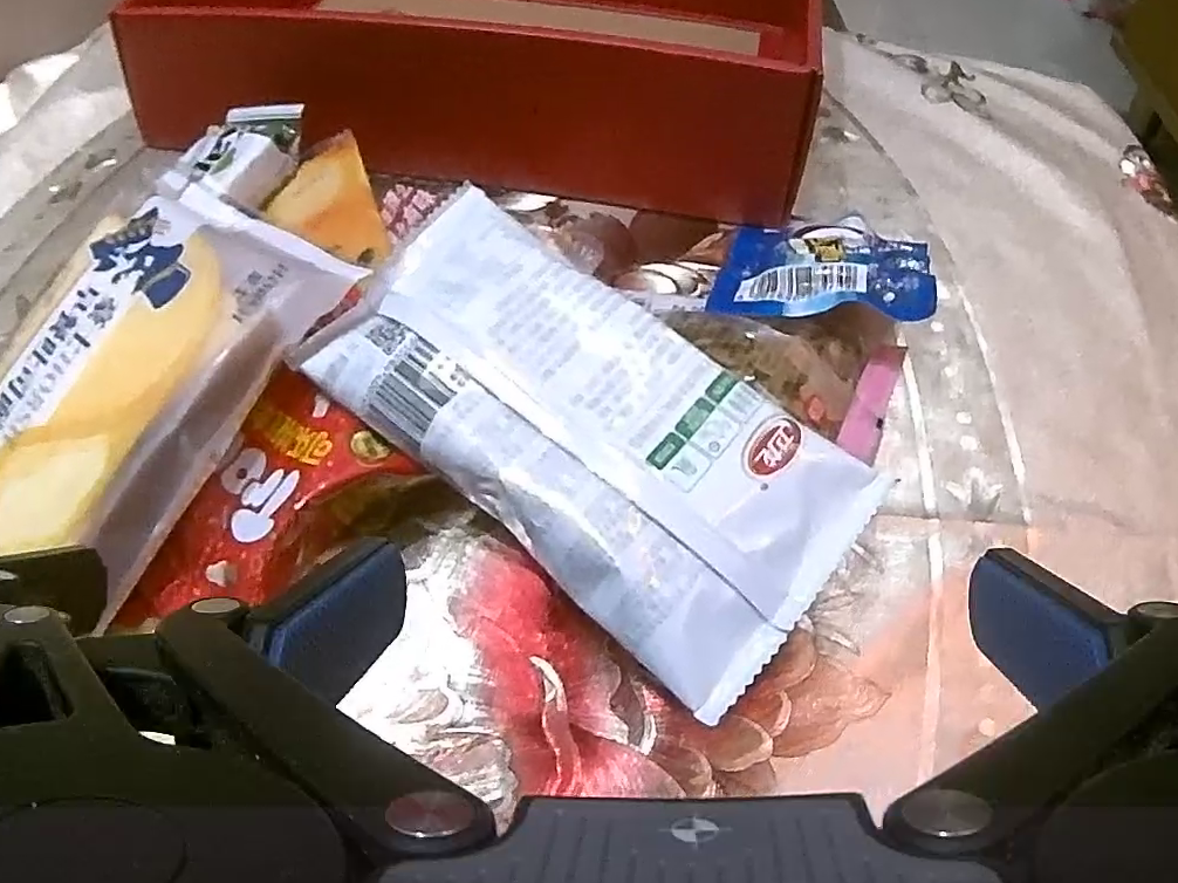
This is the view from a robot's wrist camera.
The white wafer pack at (679, 504) has a width of 6.1 centimeters.
Of the white wafer pack at (679, 504) and the red box at (562, 39), the more distant from the viewpoint is the red box.
The 3D distance between the red box at (562, 39) and the white wafer pack at (679, 504) comes to 16.8 centimeters.
